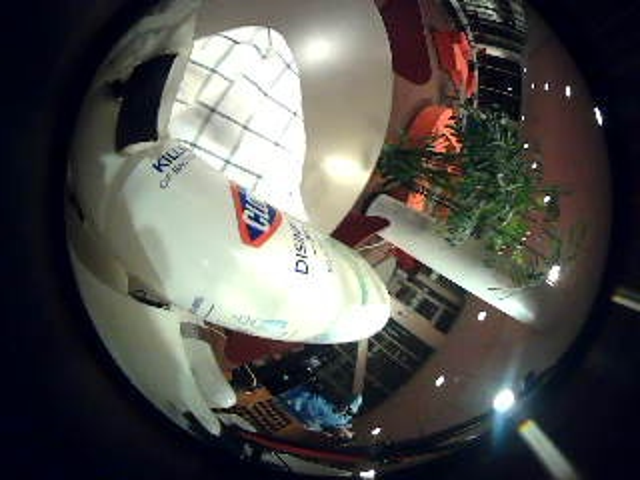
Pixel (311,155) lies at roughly 12 in from the camera.
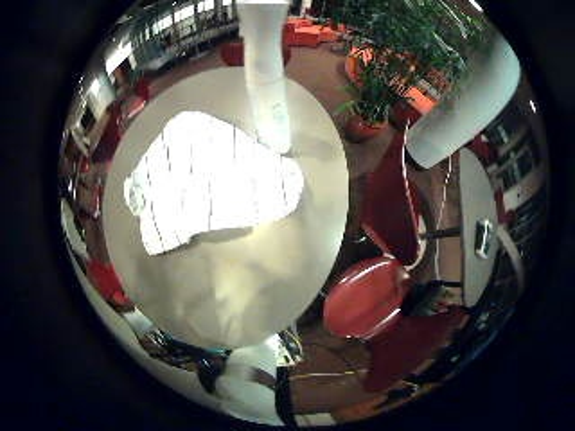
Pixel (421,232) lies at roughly 41 in from the camera.
